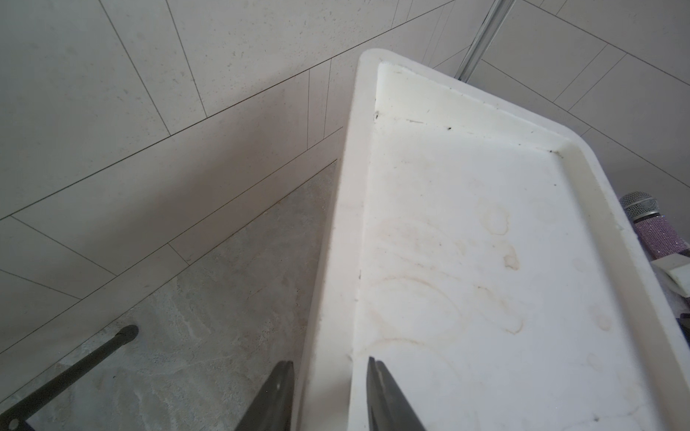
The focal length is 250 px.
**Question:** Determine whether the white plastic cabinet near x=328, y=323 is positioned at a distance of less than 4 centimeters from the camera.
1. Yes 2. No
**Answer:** 2. No

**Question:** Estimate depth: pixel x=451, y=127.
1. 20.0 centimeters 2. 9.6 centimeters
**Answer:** 1. 20.0 centimeters

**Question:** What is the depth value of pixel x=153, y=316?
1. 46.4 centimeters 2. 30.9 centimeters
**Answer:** 2. 30.9 centimeters

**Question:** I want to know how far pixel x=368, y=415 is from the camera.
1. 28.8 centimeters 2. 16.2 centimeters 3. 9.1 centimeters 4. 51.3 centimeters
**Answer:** 3. 9.1 centimeters

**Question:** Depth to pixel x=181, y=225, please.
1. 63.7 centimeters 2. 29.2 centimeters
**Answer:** 2. 29.2 centimeters

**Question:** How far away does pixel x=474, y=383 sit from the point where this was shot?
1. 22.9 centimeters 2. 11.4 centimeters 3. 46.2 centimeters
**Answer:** 2. 11.4 centimeters

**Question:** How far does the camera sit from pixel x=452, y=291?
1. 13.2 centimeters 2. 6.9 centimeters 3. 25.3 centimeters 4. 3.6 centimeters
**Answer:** 1. 13.2 centimeters

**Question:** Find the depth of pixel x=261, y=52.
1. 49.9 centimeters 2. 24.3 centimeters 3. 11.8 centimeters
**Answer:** 2. 24.3 centimeters

